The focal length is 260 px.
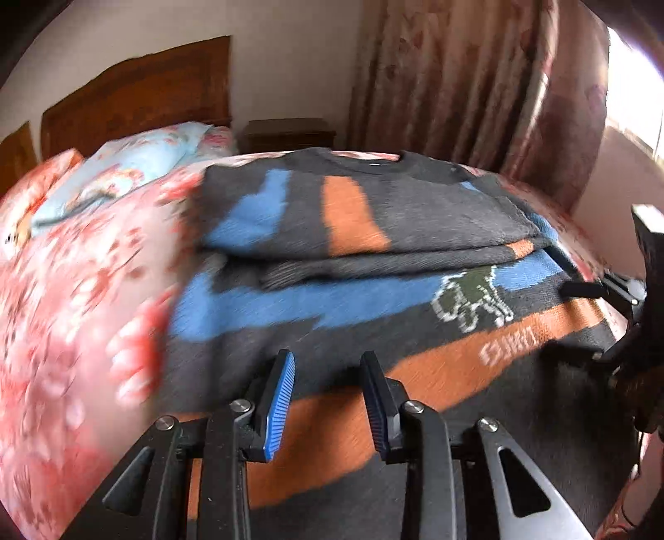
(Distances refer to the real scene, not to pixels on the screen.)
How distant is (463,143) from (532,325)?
65.5 centimetres

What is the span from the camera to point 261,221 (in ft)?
0.525

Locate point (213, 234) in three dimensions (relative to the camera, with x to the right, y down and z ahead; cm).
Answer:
(-7.1, -3.4, 14.8)

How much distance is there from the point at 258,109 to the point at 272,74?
0.239 metres

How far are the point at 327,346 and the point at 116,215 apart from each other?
0.897 ft

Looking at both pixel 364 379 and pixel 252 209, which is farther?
pixel 252 209

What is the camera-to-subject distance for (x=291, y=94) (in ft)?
3.921

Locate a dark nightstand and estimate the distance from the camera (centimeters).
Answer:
(290,132), 111.9 centimeters

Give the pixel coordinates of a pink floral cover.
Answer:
(74, 315)

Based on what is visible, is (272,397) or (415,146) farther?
(415,146)

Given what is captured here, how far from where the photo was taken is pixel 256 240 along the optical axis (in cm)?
15.0

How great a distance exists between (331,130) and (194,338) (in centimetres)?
136.5

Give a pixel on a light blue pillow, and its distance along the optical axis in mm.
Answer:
[136,165], 516 mm

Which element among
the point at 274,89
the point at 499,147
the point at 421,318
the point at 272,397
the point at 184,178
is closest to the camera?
the point at 272,397

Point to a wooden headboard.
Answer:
(136, 96)

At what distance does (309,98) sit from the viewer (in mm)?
1235

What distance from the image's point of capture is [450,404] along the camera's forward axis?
0.112m

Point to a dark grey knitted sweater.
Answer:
[414, 216]

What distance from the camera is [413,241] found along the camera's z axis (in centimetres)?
17.0

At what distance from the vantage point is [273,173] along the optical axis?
23.4 centimetres

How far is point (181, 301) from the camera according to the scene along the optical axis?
12.6 cm

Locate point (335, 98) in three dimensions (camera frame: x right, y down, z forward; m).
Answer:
(0.055, -1.171, 1.258)
